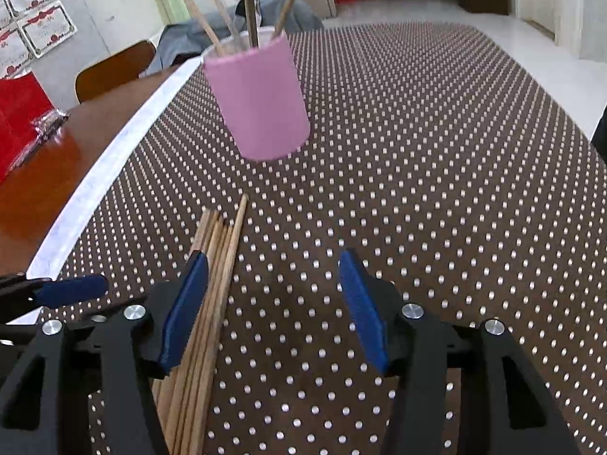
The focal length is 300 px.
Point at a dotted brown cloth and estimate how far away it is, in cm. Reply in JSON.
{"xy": [438, 162], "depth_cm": 22.3}
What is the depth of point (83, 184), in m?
0.366
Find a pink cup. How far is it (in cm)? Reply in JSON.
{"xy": [255, 85], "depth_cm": 23.5}
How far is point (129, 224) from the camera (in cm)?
27.4
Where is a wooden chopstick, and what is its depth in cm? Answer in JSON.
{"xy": [210, 33], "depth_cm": 25.2}
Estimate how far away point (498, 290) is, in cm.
13.6
